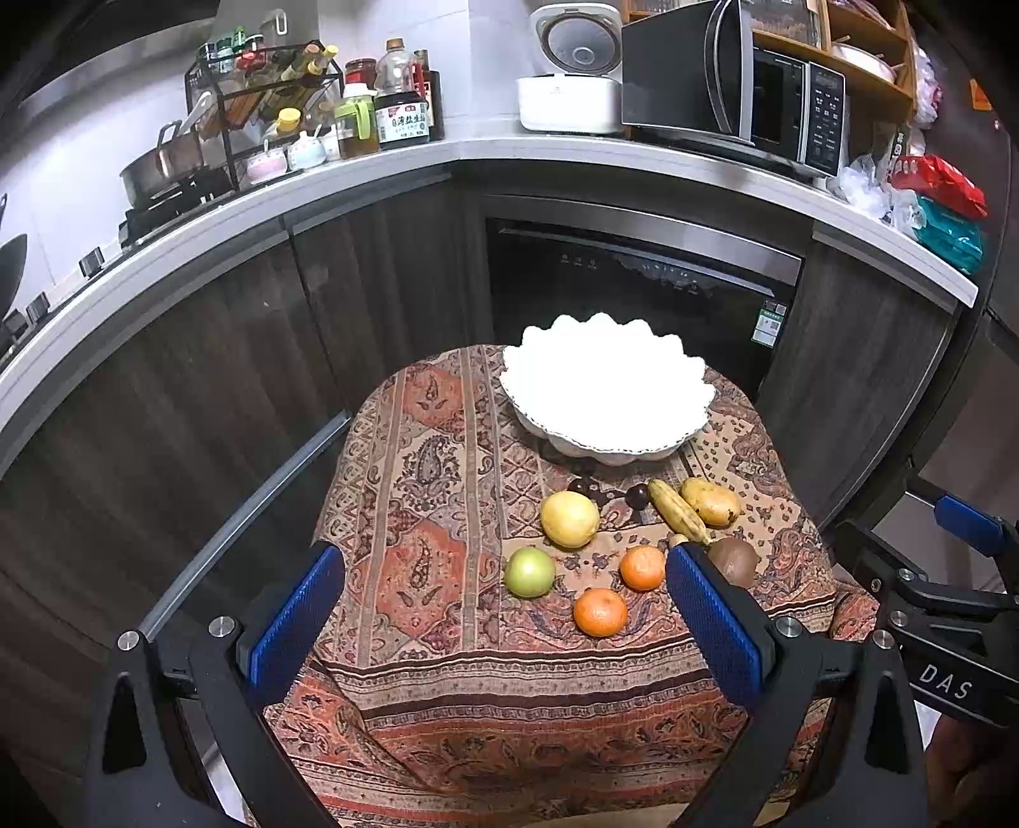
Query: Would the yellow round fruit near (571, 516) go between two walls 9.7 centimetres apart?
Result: yes
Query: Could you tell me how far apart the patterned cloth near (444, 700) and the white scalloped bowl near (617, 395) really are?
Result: ~45.4 centimetres
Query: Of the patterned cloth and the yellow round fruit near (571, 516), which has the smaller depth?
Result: the patterned cloth
